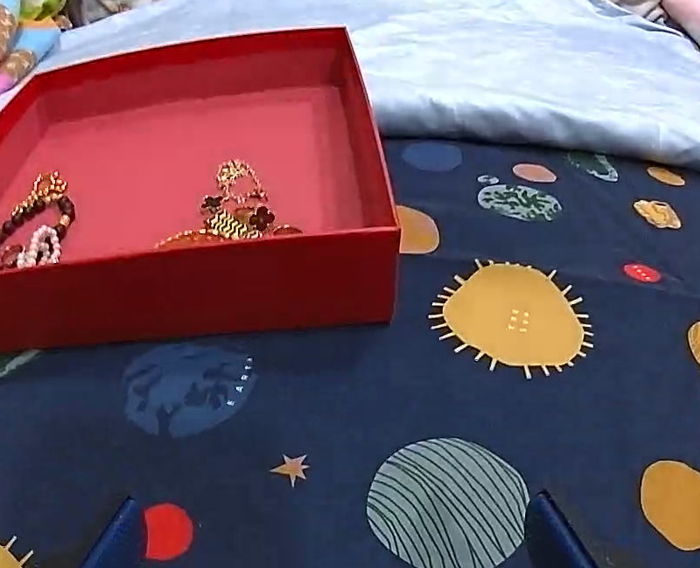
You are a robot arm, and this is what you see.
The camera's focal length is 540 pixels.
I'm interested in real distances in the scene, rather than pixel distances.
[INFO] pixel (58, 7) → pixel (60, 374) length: 95.8 centimetres
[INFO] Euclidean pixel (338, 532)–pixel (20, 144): 34.9 centimetres
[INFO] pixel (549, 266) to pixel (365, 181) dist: 10.1 centimetres
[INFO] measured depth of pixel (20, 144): 33.3 centimetres
